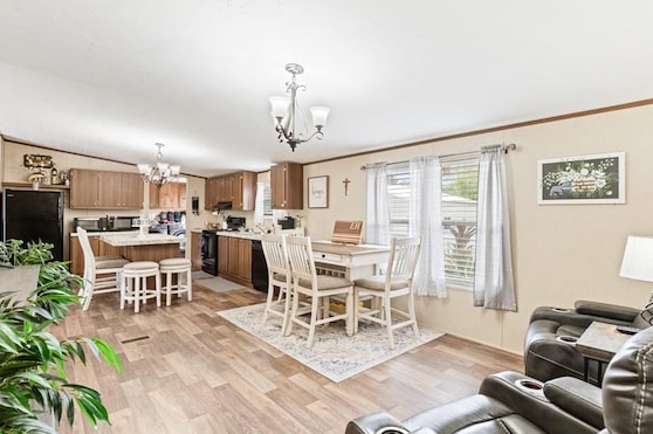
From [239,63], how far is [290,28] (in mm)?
650

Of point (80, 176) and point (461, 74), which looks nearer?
point (461, 74)

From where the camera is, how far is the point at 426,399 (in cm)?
239

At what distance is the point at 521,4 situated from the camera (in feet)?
4.97

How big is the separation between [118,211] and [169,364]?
555cm

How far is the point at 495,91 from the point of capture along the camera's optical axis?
8.04ft

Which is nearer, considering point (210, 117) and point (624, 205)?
point (624, 205)

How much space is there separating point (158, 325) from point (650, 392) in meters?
4.28

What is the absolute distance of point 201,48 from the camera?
2229mm

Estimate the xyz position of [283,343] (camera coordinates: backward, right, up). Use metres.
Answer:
(-3.39, -0.42, -1.26)

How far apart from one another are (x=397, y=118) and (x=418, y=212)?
47.8 inches

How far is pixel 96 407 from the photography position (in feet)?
2.83

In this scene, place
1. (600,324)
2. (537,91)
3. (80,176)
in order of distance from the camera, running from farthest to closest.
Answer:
(80,176), (537,91), (600,324)

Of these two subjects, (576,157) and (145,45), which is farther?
(576,157)

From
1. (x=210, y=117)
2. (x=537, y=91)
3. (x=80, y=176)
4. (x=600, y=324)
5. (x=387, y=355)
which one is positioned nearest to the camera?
(x=600, y=324)

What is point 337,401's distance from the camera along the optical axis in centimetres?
237

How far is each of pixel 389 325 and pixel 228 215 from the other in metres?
5.42

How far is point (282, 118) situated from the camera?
247cm

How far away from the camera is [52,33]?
7.36 feet

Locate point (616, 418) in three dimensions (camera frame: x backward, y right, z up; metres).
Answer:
(-0.76, 0.68, -0.47)

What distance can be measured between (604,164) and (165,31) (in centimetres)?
335

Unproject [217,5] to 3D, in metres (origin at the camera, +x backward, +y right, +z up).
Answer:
(-1.75, -0.57, 1.12)

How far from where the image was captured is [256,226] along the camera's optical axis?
663 centimetres
